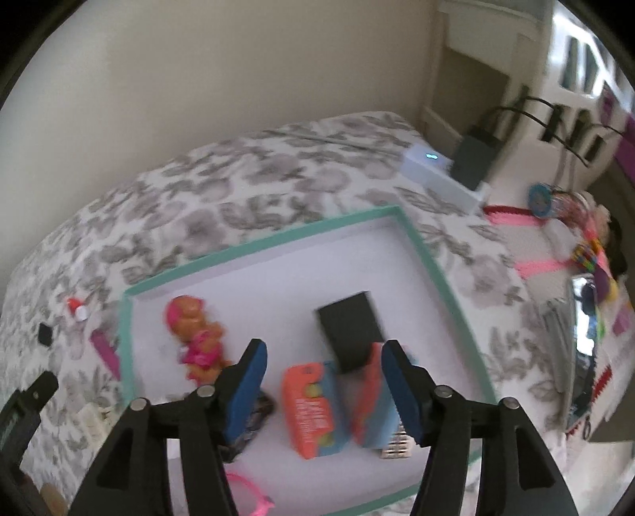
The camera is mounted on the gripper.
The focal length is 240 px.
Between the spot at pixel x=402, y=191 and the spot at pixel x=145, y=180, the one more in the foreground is the spot at pixel x=402, y=191.
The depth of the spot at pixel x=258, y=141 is 13 inches.
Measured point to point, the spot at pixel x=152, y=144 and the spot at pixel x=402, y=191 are 17 inches apart.
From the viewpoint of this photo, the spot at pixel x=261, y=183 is 11 inches away.
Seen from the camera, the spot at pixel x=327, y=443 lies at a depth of 6 inches.
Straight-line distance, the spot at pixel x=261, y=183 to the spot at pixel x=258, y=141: 4 inches.
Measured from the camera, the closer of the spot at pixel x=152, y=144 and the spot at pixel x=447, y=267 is the spot at pixel x=447, y=267.
